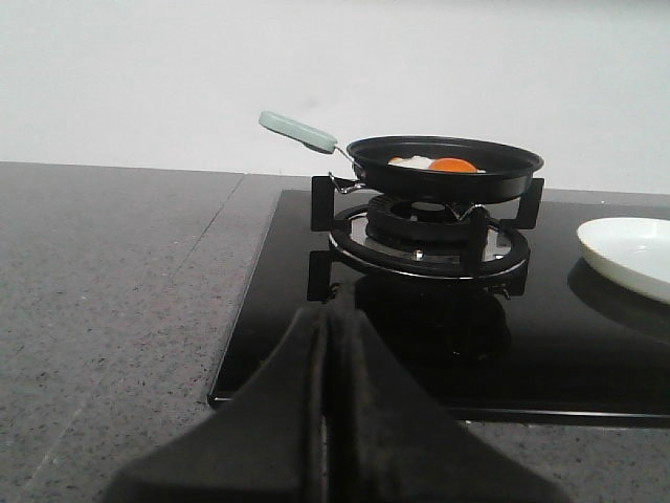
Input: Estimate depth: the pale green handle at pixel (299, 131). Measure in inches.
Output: 15.7 inches
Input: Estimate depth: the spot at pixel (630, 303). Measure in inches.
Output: 15.0 inches
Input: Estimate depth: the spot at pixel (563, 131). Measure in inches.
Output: 28.3 inches
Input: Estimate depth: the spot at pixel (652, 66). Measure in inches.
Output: 27.3 inches
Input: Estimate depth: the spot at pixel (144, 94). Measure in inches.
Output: 27.4 inches
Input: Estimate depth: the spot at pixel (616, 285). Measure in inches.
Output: 16.2 inches
